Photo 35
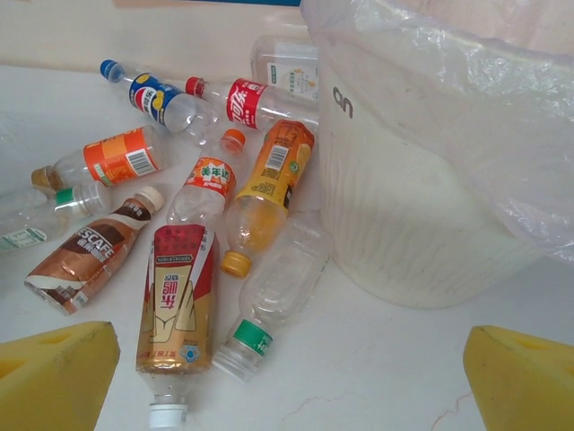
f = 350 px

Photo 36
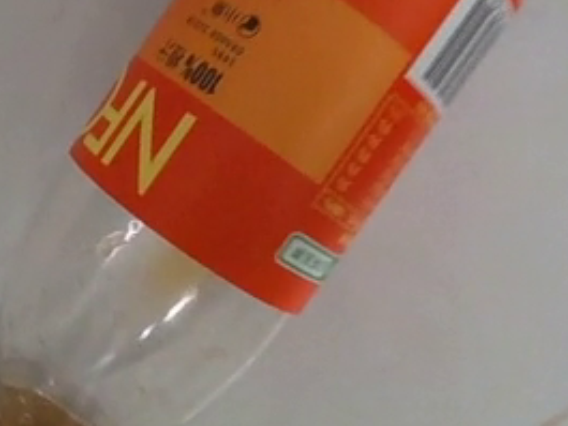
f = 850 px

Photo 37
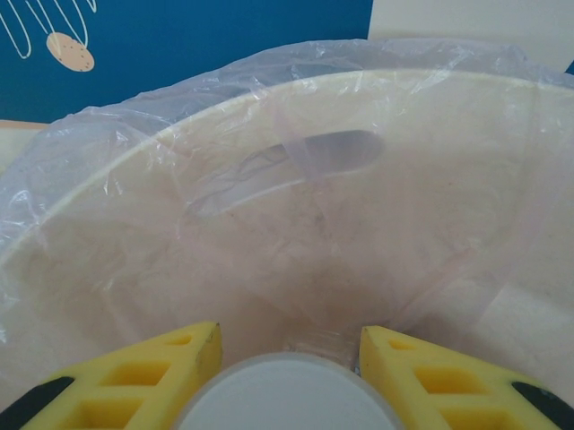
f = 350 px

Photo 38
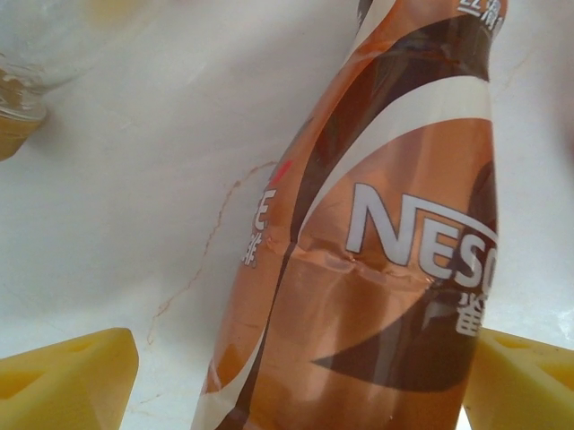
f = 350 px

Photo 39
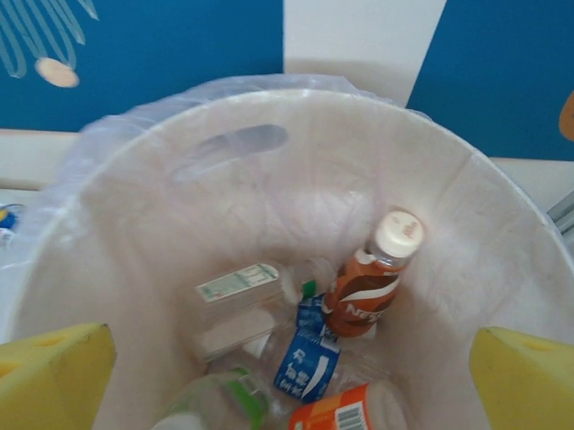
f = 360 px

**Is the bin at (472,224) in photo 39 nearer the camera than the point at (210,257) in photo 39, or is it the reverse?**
the bin at (472,224) in photo 39

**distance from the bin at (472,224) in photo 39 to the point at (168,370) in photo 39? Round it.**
0.26 m

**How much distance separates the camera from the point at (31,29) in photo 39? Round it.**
0.32 m

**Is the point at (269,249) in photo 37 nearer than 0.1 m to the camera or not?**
nope

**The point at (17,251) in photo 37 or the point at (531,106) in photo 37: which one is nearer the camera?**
the point at (17,251) in photo 37

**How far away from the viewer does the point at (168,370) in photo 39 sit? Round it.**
0.30 m

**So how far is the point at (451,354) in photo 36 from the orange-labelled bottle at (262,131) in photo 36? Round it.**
0.08 m

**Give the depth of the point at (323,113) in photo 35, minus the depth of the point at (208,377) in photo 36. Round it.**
0.09 m

